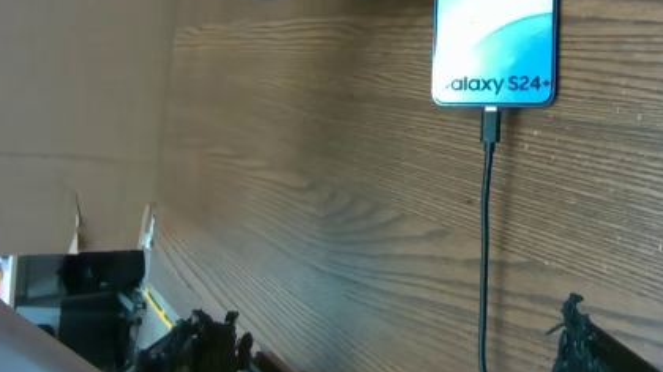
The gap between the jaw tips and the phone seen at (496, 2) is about 0.278 m.
